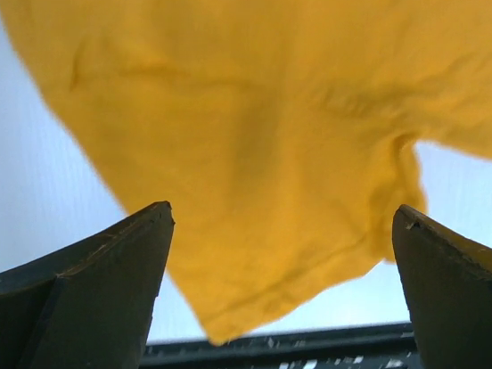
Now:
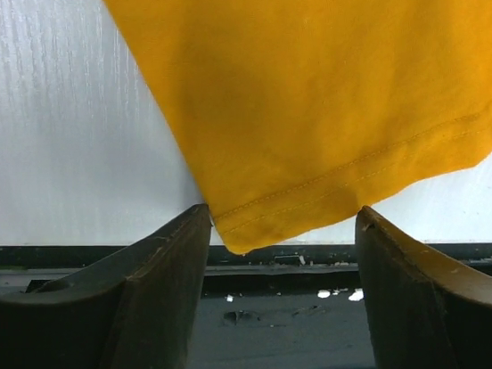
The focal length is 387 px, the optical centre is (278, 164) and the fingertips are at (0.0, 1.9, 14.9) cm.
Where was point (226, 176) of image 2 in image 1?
[206, 296]
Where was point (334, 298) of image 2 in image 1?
out of view
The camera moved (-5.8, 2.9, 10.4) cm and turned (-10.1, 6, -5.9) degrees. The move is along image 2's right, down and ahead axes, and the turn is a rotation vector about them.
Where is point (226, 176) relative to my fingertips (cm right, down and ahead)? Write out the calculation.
In image 1: (206, 296)
Lens distortion: small
With the camera's turn undone = (206, 296) rotated by (10.1, -6, 5.9) degrees = (157, 216)
Shift in x = 157 − 226 = -69 px
Pixels from centre = 157 − 278 = -121 px
Depth = (focal length × move right − pixels from centre × move ahead) / shift = (387 × (-5.8) − (-121) × 10.4) / (-69) = (-2244.6 − (-1258.4)) / (-69) = -986.2 / (-69) = 14.3 cm
Right of the camera = (x − centre x) × depth / focal length = (226 − 278) × 14.3 / 387 = -1.9 cm
Down from the camera = (y − centre y) × depth / focal length = (176 − 164) × 14.3 / 387 = 0.4 cm
From the fingertips = (right, down, depth) − fingertips = (-1.9, 0.4, 14.3) − (0.0, 1.9, 14.9) = (-1.9, -1.5, -0.6) cm
Between the fingers? maybe
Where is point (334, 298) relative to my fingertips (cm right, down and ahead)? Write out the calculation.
In image 1: out of view, so can't triangulate
Depth ≈ 18.4 cm
Right of the camera = (x − centre x) × depth / focal length = (334 − 278) × 18.4 / 387 = 2.7 cm
Down from the camera = (y − centre y) × depth / focal length = (298 − 164) × 18.4 / 387 = 6.4 cm
From the fingertips = (right, down, depth) − fingertips = (2.7, 6.4, 18.4) − (0.0, 1.9, 14.9) = (2.7, 4.5, 3.5) cm
Between the fingers? no
